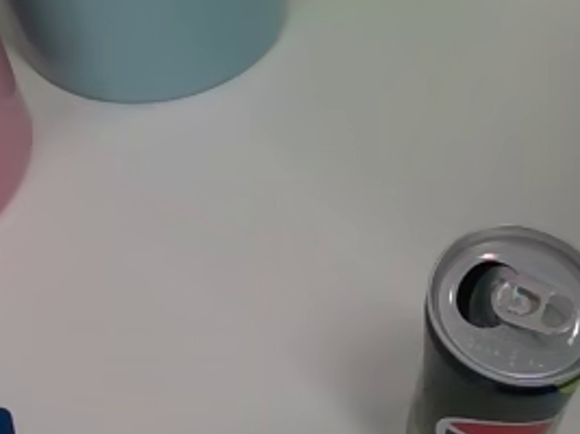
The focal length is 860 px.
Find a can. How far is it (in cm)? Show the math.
Position in the image: (507, 337)
Edge pixels: (424, 348), (576, 386)
Size in the image = √((576 - 424)² + (386 - 348)²) = 157 px
Physical size ≈ 4.3 cm
Distance from the camera = focal length × physical size / size in the image = 860 × 4.3 / 157 = 23.6 cm
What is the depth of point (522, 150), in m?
0.413
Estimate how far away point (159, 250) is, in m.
0.379
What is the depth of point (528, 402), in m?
0.234
